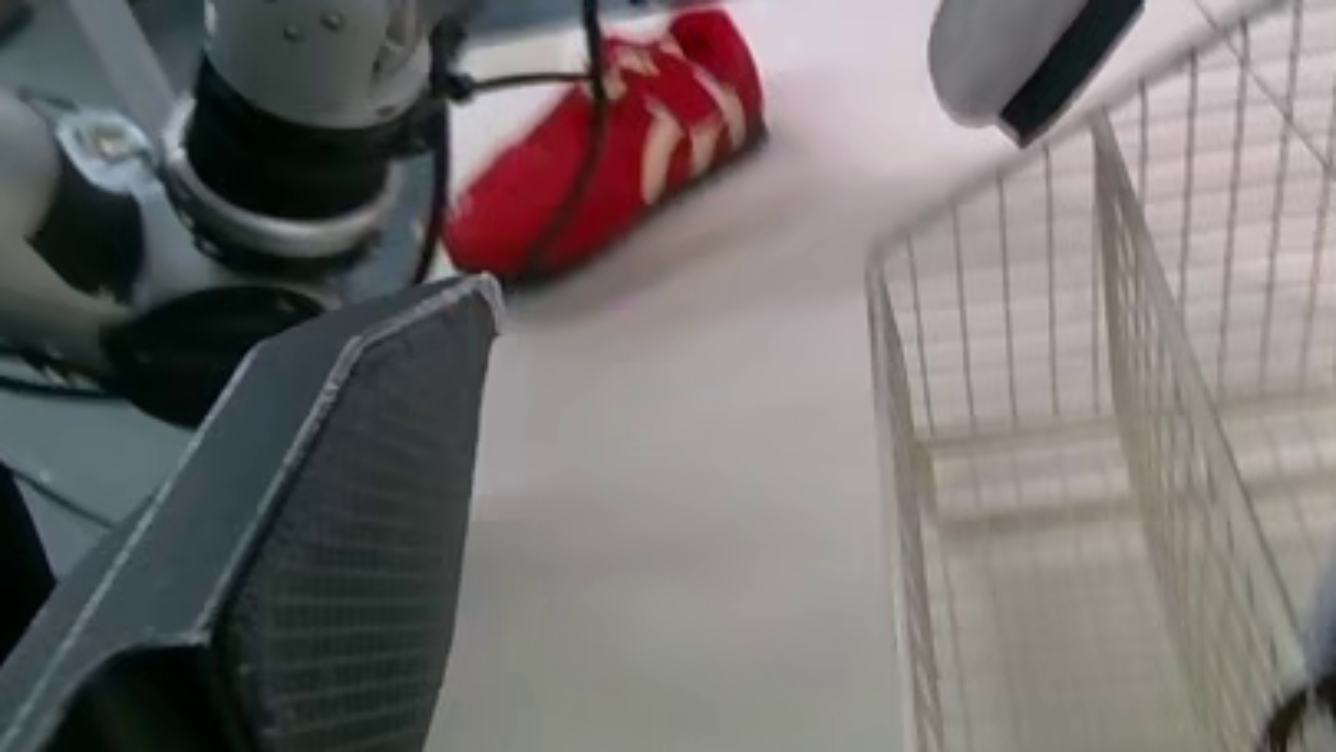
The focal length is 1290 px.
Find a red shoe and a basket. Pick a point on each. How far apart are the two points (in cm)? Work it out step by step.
Red shoe: pixel (562, 192), depth ≈ 52.9 cm
Basket: pixel (1136, 413), depth ≈ 40.3 cm
Difference across the image ≈ 22.0 cm
Depth difference = 52.9 − 40.3 = 12.6 cm
Distance = √(difference across the image² + depth difference²) = √(22.0² + 12.6²) = 25.4 cm
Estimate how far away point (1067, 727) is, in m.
0.347
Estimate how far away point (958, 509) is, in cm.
40.6
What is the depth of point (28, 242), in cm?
34.6
